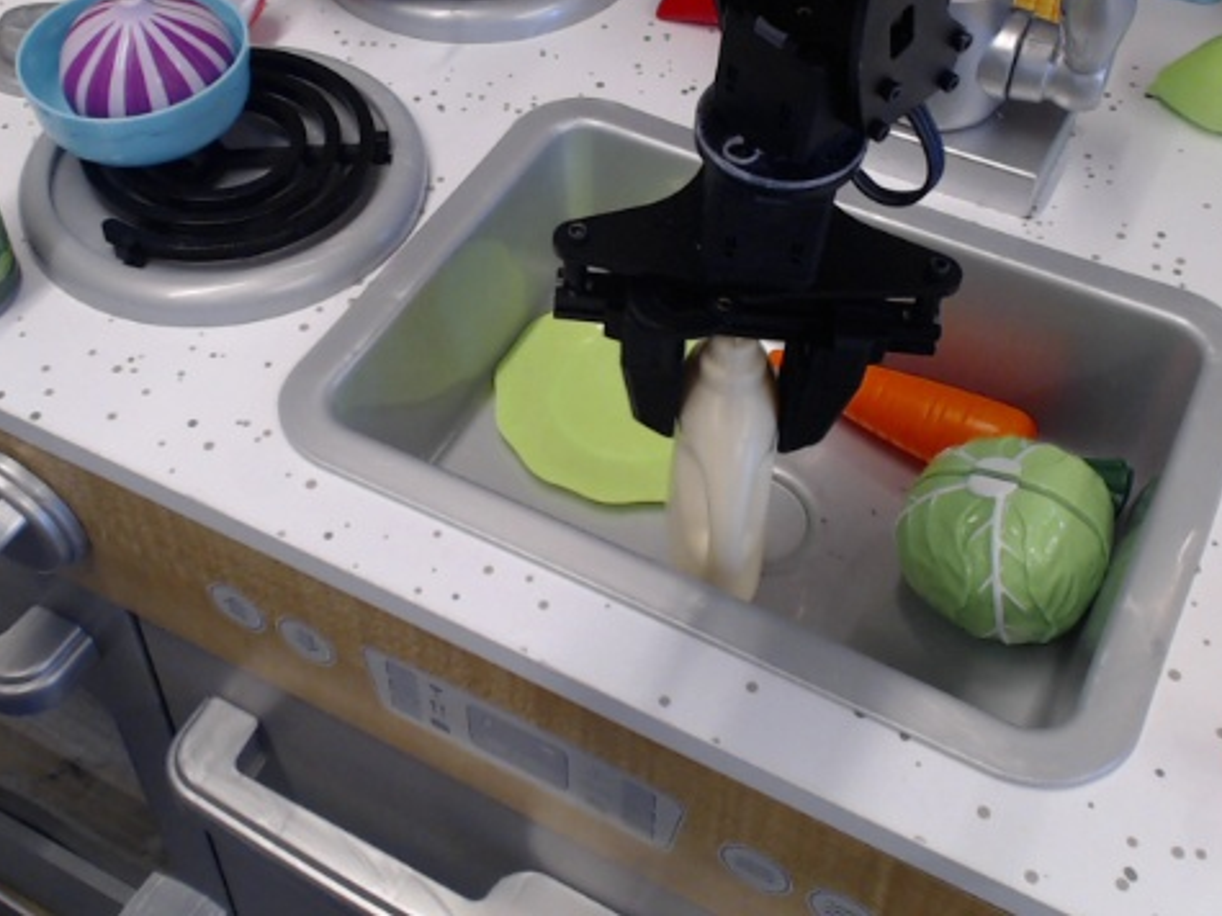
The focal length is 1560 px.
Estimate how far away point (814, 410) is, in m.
0.425
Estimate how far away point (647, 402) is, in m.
0.425
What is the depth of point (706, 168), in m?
0.399
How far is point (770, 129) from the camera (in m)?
0.352
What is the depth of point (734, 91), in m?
0.355
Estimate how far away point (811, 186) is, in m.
0.353
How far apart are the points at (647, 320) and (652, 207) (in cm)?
3.0
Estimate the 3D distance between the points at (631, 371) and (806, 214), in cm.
7.1
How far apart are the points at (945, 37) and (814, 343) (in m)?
0.097
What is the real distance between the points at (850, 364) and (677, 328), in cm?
4.6
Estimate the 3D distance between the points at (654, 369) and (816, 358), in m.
0.043
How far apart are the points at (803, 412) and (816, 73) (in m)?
0.124
